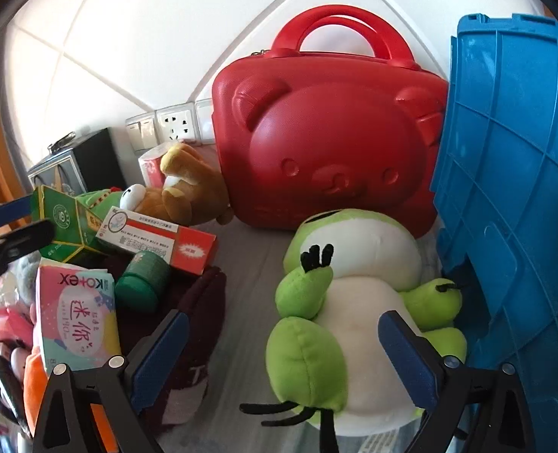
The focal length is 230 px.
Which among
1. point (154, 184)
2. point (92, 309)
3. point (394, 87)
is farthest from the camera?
point (154, 184)

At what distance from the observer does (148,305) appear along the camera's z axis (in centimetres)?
15.9

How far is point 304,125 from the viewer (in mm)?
211

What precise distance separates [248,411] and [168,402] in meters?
0.066

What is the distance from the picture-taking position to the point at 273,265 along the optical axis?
11.12 inches

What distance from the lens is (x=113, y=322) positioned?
0.141 metres

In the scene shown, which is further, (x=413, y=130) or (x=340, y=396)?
(x=413, y=130)

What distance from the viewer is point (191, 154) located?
9.80 inches

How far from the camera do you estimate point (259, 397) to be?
0.163m

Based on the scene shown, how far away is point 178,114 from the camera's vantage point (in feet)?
1.183

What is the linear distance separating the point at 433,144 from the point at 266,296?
0.245 metres

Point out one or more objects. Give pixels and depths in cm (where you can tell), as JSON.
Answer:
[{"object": "green frog plush", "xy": [345, 319], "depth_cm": 13.0}, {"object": "blue crate", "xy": [516, 174]}, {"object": "red bear-shaped case", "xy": [326, 147], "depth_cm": 21.7}]

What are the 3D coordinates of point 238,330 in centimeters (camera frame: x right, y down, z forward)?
(-4.1, 10.5, 21.7)

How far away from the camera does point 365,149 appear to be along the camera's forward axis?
0.210 meters

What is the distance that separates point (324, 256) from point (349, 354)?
59mm

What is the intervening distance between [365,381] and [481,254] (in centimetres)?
11.5

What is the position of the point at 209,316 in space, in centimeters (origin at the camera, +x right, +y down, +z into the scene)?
(-4.9, 6.3, 15.1)

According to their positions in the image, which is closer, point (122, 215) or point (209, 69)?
point (122, 215)
